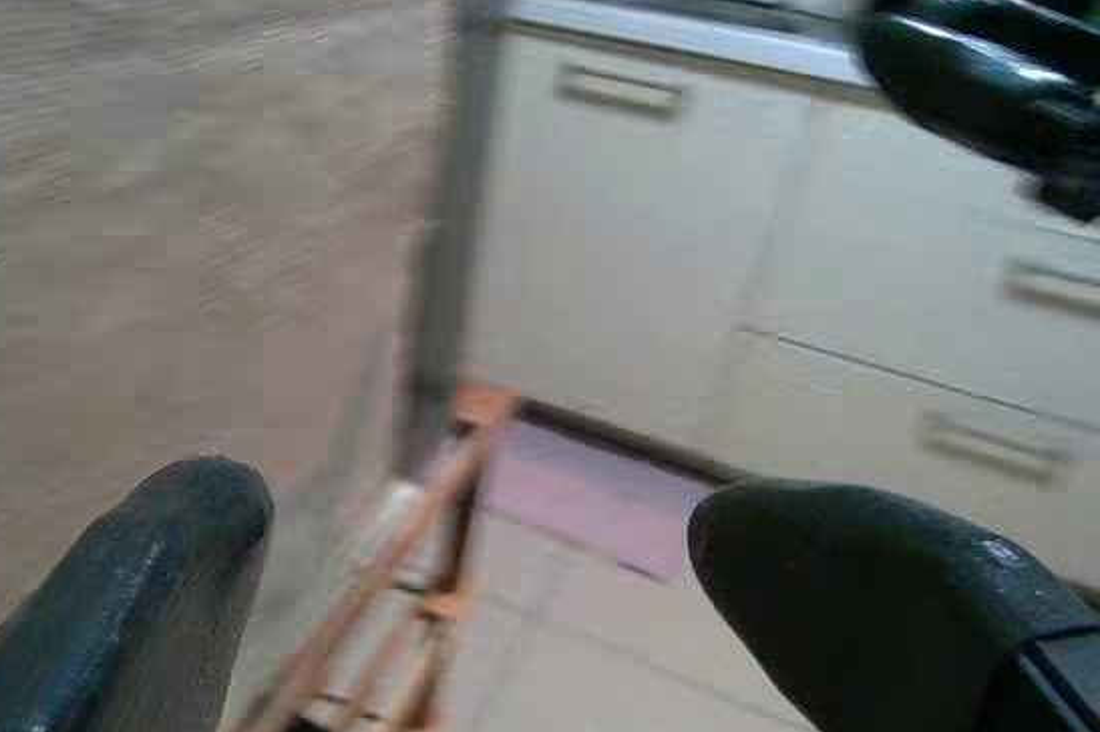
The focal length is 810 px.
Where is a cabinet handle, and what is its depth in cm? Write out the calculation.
Pixel: (650, 97)
Endpoints: (558, 80), (684, 104)
Size in the image = √((684 − 558)² + (104 − 80)²) = 128 px
Real size ≈ 18.5 cm
Distance from the camera = focal length × real size ÷ size in the image = 810 × 18.5 ÷ 128 = 117.1 cm
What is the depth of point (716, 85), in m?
1.111
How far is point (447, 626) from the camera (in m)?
0.612
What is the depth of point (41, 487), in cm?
16.3
